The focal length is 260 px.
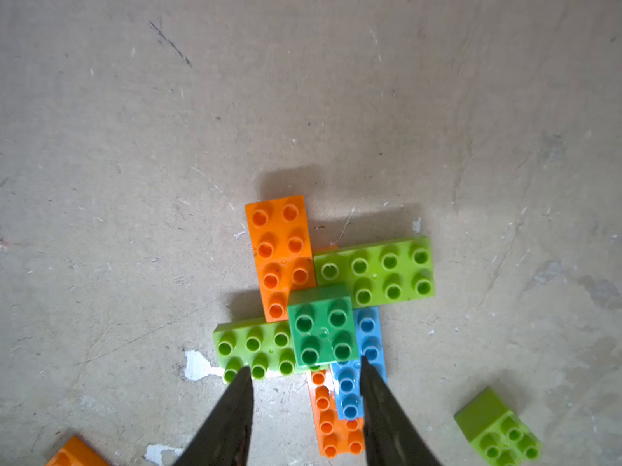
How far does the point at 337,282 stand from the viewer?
145 mm

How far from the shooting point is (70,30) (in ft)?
0.468

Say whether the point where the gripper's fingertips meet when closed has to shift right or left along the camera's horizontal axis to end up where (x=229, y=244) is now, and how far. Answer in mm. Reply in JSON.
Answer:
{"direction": "left", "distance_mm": 49}

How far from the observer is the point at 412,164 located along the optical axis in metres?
0.157

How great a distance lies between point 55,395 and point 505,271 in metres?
0.308

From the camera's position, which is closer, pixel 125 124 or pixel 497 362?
pixel 125 124

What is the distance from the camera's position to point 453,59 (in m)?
0.149

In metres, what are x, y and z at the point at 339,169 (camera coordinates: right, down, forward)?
(0.017, -0.035, 0.156)

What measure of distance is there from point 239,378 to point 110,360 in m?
0.144

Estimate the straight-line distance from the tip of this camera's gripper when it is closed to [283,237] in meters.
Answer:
0.067

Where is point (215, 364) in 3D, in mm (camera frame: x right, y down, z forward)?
(-64, 81, 173)

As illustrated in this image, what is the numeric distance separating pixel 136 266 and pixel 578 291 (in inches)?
11.00

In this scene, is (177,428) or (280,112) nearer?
(280,112)

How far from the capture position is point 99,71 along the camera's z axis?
146mm

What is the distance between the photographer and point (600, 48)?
0.489 ft

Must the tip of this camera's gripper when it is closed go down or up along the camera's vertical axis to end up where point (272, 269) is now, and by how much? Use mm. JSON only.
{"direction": "up", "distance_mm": 32}

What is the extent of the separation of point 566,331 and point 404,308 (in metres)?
0.106

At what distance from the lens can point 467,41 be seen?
148mm

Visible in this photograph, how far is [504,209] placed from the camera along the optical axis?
6.34 inches

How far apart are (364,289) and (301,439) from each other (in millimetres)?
118

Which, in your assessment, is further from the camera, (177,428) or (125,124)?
(177,428)

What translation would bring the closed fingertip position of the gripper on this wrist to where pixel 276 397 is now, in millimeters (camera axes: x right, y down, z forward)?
(-22, 53, 82)

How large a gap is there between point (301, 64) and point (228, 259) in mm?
115

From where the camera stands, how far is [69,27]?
0.468 ft

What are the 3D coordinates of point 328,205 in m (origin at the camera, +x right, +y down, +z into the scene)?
(0.010, -0.016, 0.159)
